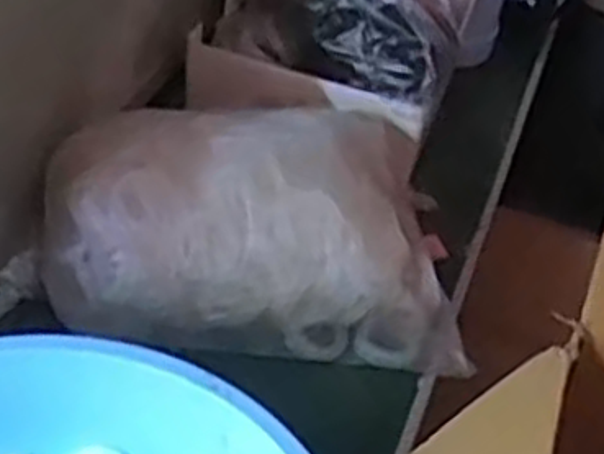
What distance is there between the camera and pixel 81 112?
34.13 inches

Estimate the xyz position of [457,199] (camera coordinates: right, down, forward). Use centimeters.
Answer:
(15.3, -2.7, 104.1)

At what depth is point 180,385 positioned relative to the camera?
66.6cm

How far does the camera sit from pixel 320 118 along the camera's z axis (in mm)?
895

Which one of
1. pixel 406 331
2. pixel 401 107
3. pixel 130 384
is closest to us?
pixel 130 384

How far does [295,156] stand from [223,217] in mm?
86

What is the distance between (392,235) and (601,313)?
257 mm

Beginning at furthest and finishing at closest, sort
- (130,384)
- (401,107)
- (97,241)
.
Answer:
1. (401,107)
2. (97,241)
3. (130,384)

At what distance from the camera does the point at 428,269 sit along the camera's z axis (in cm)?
86.0

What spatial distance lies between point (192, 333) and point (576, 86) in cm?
106.8

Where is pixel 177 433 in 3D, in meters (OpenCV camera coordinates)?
(-0.082, 0.136, 0.682)

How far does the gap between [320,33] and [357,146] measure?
14.0cm

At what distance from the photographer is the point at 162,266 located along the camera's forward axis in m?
0.781

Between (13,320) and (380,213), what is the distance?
12.22 inches

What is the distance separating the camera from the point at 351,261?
0.834m

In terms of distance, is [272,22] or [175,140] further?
[272,22]

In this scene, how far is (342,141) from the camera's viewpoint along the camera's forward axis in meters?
0.876

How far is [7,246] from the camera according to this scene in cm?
81.2

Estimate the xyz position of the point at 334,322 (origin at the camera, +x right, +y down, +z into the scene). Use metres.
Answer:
(0.026, 0.077, 0.843)

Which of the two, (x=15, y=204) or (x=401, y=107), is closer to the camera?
(x=15, y=204)

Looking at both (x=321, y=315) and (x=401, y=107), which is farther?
(x=401, y=107)

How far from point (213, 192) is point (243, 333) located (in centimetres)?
12.7

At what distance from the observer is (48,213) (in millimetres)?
837
